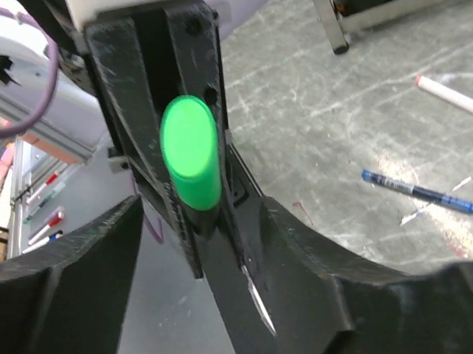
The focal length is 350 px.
Along the gripper's pointing axis, does a displacement of 2 in bring the fingertips beyond the plane level with the blue ballpoint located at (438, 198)? Yes or no? -> No
For the green cap located at (188, 135) to reach the location of the blue ballpoint located at (438, 198), what distances along the camera's left/right, up/down and forward/back are needed? Measure in inches. -> 9.3 right, 1.8 down, 9.9 forward
